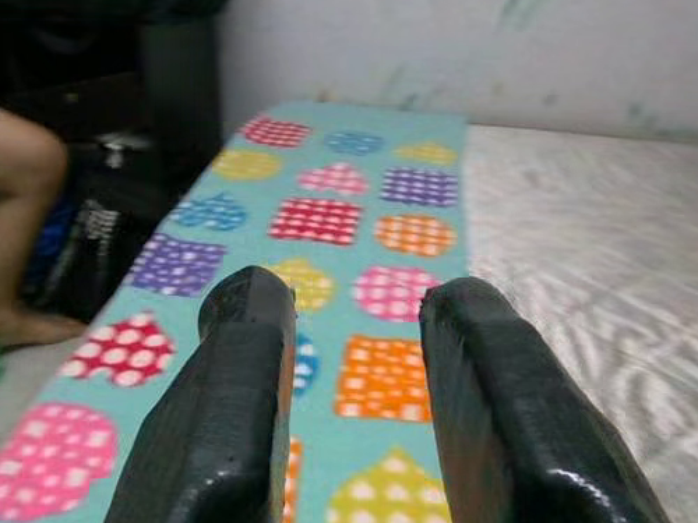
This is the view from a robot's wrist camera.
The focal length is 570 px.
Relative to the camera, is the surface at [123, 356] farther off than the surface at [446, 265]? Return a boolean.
false

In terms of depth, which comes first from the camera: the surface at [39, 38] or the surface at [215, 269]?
the surface at [215, 269]

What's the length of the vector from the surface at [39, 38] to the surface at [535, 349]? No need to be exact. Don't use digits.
forty-six inches

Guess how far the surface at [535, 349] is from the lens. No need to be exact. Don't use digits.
three inches

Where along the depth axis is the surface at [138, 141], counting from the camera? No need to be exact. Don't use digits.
forty-four inches

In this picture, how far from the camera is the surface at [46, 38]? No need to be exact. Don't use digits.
forty inches

